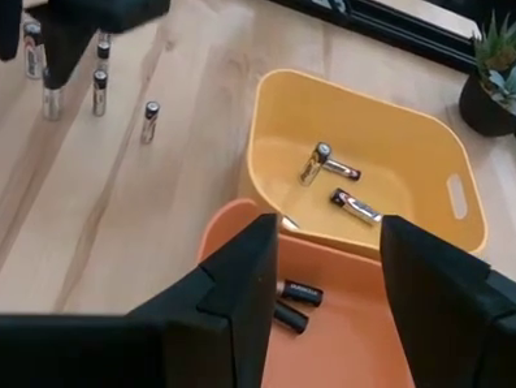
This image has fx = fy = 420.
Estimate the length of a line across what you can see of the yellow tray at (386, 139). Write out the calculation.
Actual span ≈ 21.2 cm
Opposite edges: (250, 138), (482, 216)
Span in pixels = √((482 - 250)² + (216 - 138)²) = 245 px
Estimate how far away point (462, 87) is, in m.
0.614
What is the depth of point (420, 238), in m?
0.089
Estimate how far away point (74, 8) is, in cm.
23.1
